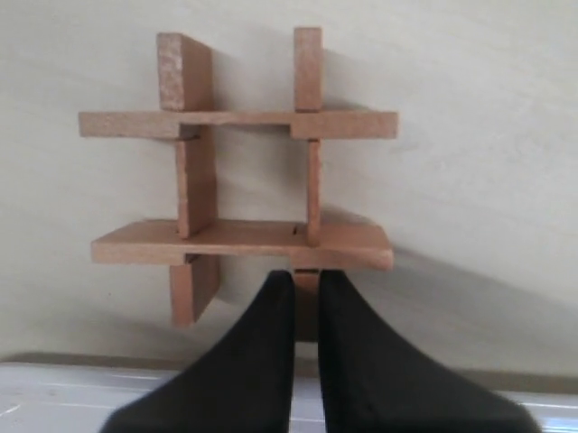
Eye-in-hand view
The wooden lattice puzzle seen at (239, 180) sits 13.5 centimeters from the camera.
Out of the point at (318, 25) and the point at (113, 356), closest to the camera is the point at (318, 25).
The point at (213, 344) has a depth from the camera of 14.5 centimeters.
